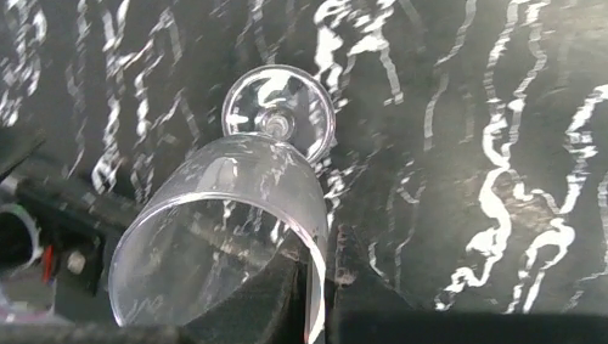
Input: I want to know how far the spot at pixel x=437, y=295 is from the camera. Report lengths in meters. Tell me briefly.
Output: Close to 0.38 m.
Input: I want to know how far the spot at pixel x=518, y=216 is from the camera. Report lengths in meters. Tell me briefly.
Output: Close to 0.34 m.
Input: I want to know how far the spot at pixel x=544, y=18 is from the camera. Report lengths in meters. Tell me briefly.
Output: Close to 0.32 m.
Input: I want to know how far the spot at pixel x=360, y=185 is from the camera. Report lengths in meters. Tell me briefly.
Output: Close to 0.39 m.
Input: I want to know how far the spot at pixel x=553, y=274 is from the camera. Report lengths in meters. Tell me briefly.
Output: Close to 0.34 m.
